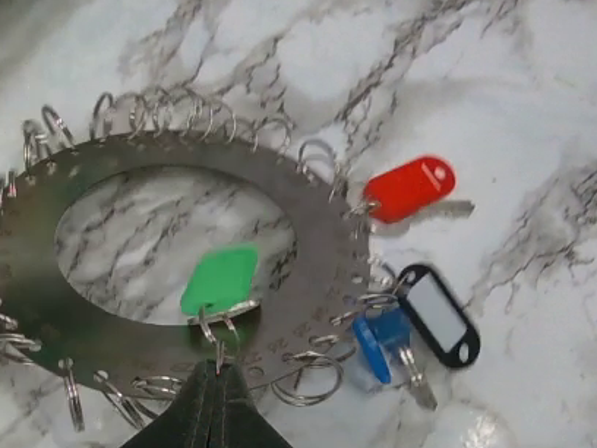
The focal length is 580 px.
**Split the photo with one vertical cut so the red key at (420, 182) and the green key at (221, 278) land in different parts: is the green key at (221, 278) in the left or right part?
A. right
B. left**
B

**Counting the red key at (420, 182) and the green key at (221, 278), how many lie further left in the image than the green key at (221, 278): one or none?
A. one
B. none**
B

